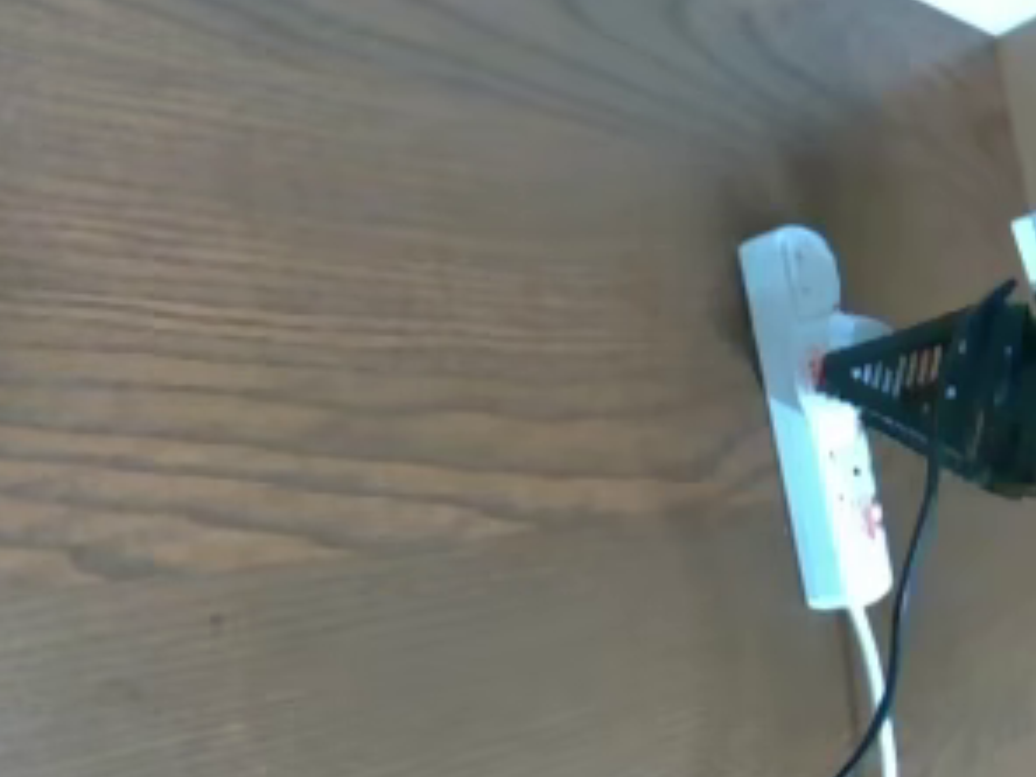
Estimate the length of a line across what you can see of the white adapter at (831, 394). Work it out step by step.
Real span ≈ 20.2 cm
Opposite edges: (800, 229), (871, 600)
Span in pixels = √((871 − 800)² + (600 − 229)²) = 378 px
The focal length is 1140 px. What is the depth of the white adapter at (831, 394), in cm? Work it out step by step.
Distance = focal length × real span ÷ span in pixels = 1140 × 20.2 ÷ 378 = 60.9 cm
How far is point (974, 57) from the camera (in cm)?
88.8
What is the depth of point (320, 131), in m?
0.441
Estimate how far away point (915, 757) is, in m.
0.666
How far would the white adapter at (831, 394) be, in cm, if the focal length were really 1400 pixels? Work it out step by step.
Distance = focal length × real span ÷ span in pixels = 1400 × 20.2 ÷ 378 = 74.8 cm
